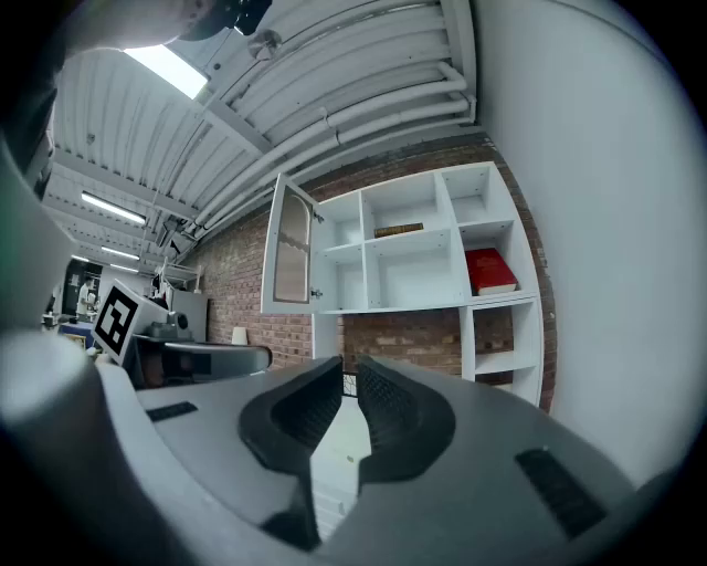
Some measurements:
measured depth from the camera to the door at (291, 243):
0.721 meters.
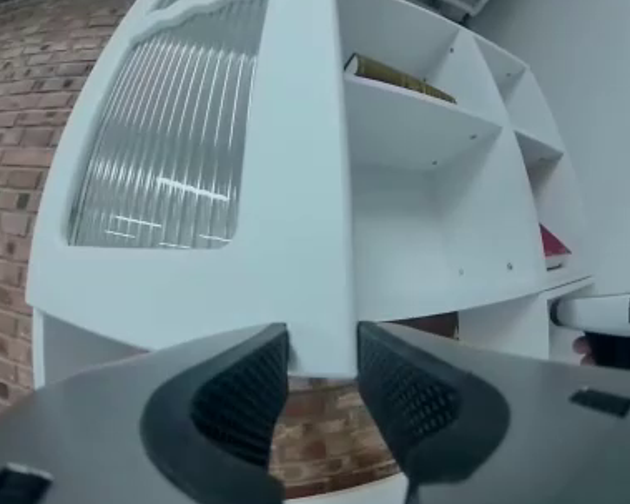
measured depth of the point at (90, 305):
0.136 meters.
